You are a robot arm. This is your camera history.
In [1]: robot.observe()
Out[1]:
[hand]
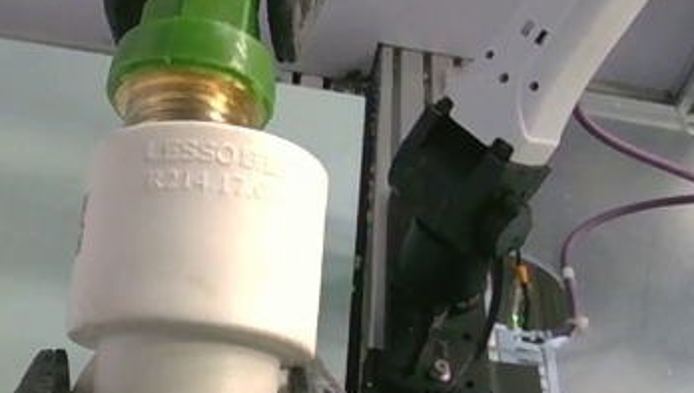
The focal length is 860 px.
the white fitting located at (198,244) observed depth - 0.114 m
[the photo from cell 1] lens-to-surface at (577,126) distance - 0.842 m
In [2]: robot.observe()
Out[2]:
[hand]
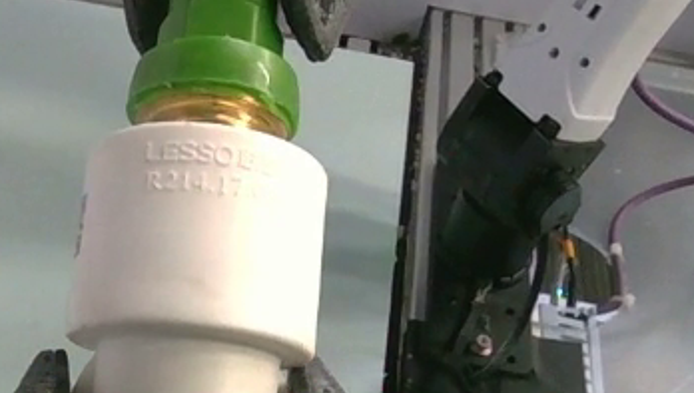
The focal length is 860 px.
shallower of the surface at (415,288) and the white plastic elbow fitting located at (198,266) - The white plastic elbow fitting located at (198,266)
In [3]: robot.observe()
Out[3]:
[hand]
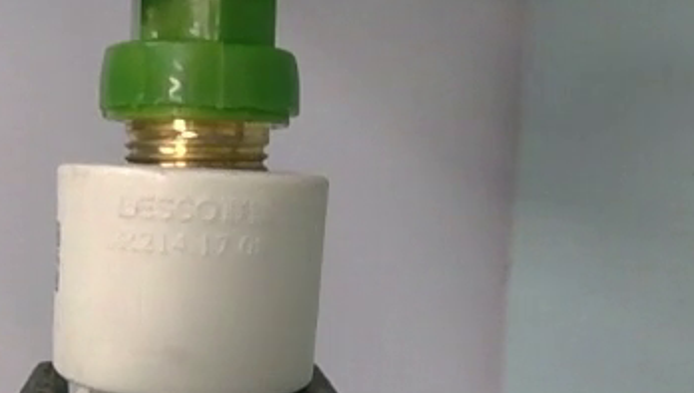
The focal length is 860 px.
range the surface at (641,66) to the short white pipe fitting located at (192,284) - 0.548 m
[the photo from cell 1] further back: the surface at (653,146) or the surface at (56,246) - The surface at (653,146)
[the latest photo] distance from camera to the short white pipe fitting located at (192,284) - 0.110 m
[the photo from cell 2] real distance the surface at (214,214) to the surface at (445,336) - 0.473 m
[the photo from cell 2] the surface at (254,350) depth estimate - 0.119 m
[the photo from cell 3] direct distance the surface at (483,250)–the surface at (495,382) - 0.126 m
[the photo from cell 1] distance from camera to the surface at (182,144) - 0.118 m
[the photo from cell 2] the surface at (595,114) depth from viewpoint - 0.514 m
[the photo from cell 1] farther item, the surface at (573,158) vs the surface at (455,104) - The surface at (573,158)
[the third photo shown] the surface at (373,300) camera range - 0.759 m
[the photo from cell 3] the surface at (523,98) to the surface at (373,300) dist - 0.209 m
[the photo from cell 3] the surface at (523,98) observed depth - 0.746 m
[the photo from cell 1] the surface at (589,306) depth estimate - 0.667 m
